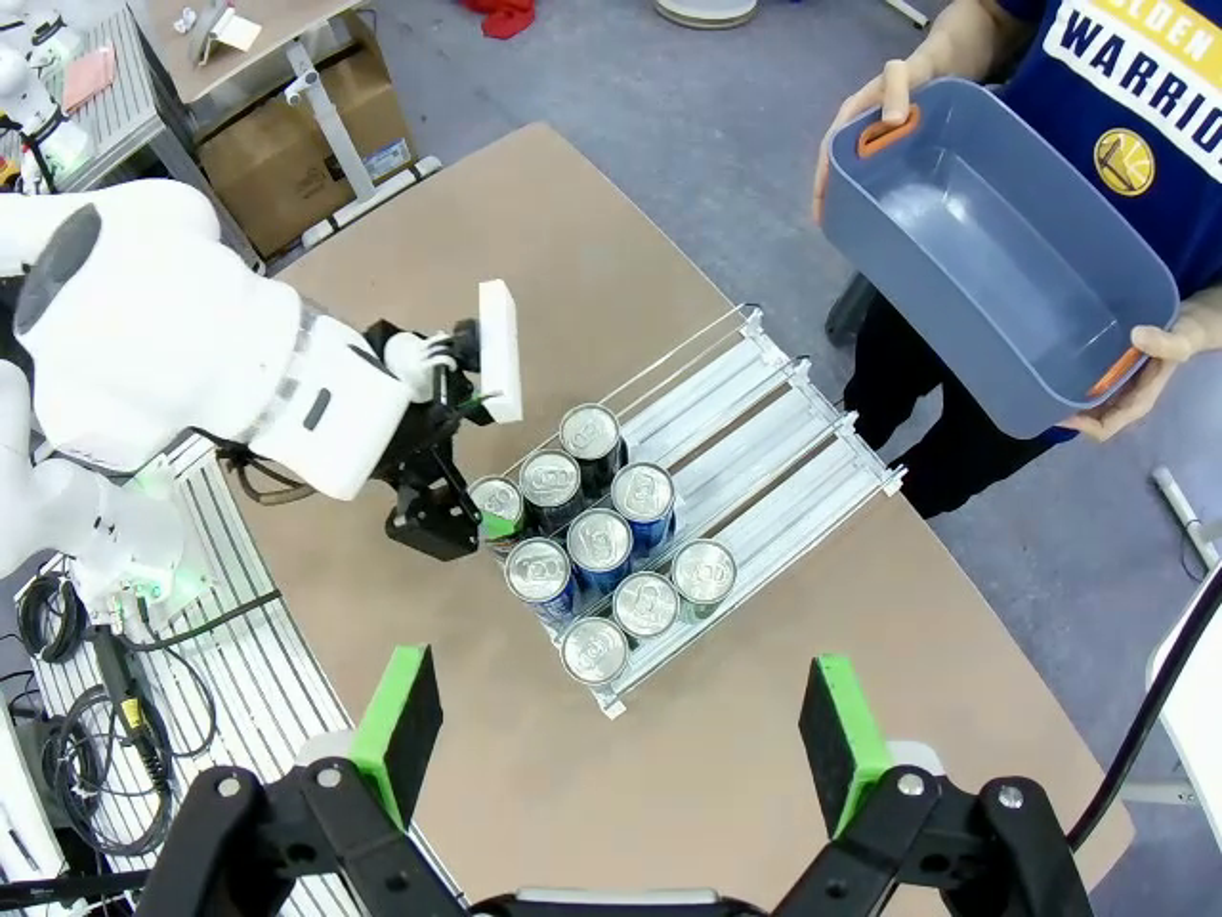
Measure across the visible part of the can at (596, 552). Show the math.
Real span ≈ 4.7 cm
Edge pixels: (569, 552), (631, 552)
Span in pixels = 631 - 569 = 62 px
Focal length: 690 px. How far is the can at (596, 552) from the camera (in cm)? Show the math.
Distance = focal length * real span / span in pixels = 690 * 4.7 / 62 = 52.3 cm
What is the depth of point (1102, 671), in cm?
144.7
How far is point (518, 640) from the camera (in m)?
0.650
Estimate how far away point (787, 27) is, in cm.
213.5
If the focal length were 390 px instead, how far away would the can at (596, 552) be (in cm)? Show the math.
Distance = focal length * real span / span in pixels = 390 * 4.7 / 62 = 29.6 cm
